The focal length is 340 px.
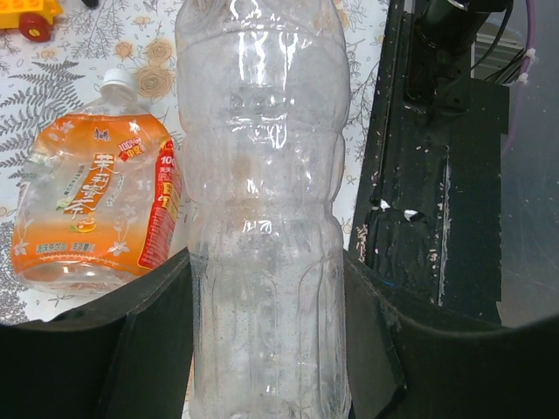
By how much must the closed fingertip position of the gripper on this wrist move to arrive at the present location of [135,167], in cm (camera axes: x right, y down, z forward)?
(-11.2, -5.6, 13.3)

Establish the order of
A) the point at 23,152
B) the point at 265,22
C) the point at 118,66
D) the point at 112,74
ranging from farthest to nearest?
the point at 118,66 > the point at 23,152 > the point at 112,74 > the point at 265,22

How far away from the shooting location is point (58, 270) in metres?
0.228

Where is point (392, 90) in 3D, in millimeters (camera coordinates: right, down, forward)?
(132, -135, 376)

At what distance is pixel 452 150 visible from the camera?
0.352 meters

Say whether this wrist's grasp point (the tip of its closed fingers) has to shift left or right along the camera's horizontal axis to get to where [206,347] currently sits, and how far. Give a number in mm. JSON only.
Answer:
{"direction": "left", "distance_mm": 19}

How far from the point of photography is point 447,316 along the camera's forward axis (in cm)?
7.5

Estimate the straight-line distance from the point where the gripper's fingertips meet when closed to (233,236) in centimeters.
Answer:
5.1

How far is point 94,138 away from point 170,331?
24.6 centimetres

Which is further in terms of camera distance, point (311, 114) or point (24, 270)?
point (24, 270)

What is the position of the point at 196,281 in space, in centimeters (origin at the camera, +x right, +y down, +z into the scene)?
(-2.7, 2.4, 11.9)

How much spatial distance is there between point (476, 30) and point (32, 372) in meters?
0.453

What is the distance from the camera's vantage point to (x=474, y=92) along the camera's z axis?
37.7cm

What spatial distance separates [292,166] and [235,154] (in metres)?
0.017

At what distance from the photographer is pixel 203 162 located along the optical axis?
10.5 cm

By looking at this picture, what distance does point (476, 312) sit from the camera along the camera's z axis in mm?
300

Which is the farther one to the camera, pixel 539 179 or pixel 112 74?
pixel 539 179

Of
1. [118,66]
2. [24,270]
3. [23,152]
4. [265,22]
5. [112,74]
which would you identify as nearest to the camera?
[265,22]

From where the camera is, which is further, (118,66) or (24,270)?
(118,66)

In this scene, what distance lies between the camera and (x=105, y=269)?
229 millimetres

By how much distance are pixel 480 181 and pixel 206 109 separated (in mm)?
332

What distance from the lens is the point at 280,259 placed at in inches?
3.84

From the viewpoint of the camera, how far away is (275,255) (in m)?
0.097

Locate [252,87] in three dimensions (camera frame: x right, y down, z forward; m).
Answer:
(-0.006, -0.035, 0.096)

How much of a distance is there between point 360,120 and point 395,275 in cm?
16.2

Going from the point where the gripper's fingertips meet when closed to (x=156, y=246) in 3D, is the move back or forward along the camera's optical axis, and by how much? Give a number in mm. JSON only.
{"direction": "forward", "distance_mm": 102}
